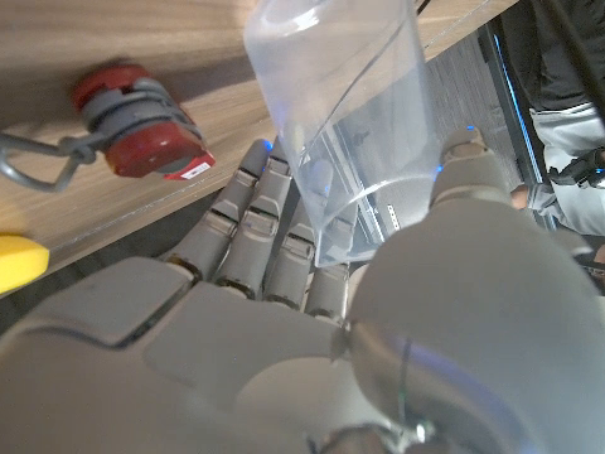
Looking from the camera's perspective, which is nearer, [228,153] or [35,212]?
[35,212]

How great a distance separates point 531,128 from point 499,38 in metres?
0.428

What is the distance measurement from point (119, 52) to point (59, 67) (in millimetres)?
18

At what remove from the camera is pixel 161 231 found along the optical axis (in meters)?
0.670

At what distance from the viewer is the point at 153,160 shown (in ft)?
0.373

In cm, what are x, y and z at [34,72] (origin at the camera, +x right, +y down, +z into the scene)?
(-8.0, -4.3, 8.6)

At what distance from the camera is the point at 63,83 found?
0.096 m

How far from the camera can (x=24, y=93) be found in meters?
0.091

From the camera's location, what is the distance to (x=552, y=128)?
37.97 inches

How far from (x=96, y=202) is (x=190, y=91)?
0.548 ft

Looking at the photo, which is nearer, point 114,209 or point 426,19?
point 426,19

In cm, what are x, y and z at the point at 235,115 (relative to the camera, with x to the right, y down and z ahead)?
(-5.5, -8.3, 23.1)

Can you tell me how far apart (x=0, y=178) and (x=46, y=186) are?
3.3cm

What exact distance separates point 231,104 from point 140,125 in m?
0.110

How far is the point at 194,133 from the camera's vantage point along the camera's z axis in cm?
13.2

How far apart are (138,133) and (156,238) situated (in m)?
0.629

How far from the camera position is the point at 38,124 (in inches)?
4.24

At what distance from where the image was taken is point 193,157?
0.479 ft

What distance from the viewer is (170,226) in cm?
68.4

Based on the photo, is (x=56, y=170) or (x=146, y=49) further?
(x=56, y=170)

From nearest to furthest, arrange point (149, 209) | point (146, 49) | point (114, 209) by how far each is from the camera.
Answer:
1. point (146, 49)
2. point (114, 209)
3. point (149, 209)

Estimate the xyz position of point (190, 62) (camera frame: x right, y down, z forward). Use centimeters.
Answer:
(-4.9, -6.7, 12.6)

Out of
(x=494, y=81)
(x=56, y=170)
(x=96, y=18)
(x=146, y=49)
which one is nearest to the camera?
(x=96, y=18)
